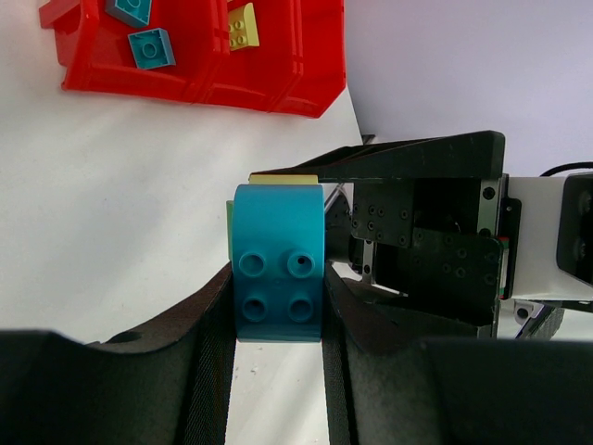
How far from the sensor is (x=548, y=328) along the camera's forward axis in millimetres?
704

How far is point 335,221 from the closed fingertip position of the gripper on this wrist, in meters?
0.516

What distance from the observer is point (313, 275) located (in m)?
0.122

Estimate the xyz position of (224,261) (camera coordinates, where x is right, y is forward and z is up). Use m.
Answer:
(-0.089, 0.460, -0.047)

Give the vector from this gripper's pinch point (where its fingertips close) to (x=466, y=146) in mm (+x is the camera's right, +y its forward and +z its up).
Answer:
(81, 8, 52)

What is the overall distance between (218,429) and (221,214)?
0.365 m

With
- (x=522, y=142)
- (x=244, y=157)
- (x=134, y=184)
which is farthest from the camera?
(x=522, y=142)

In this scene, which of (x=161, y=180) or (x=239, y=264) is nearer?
(x=239, y=264)

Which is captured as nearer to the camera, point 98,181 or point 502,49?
point 98,181

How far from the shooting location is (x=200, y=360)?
7.8 centimetres

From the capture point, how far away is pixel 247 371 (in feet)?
1.661

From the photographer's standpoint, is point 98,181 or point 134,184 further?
point 134,184

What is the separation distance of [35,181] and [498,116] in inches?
26.79

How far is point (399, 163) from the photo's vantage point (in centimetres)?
17.2

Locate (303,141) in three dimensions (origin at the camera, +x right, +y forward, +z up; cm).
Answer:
(1.3, 58.0, 13.3)

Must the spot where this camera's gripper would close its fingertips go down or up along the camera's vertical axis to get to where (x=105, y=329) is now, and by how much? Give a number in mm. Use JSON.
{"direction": "down", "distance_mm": 82}

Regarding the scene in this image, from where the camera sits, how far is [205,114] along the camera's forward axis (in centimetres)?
42.0

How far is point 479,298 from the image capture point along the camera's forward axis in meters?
0.170

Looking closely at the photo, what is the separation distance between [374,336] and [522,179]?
0.137m

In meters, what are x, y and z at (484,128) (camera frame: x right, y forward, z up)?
(0.346, 0.658, 0.176)

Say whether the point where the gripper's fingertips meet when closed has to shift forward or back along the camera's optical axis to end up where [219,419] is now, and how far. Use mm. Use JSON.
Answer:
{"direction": "back", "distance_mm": 49}

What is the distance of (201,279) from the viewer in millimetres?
432

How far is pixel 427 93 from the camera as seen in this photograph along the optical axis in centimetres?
66.3

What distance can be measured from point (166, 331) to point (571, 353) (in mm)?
72

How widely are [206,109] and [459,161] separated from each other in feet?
1.084

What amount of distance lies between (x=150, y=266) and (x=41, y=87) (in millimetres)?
185

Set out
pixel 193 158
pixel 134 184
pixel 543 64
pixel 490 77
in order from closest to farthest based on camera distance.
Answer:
1. pixel 134 184
2. pixel 193 158
3. pixel 543 64
4. pixel 490 77
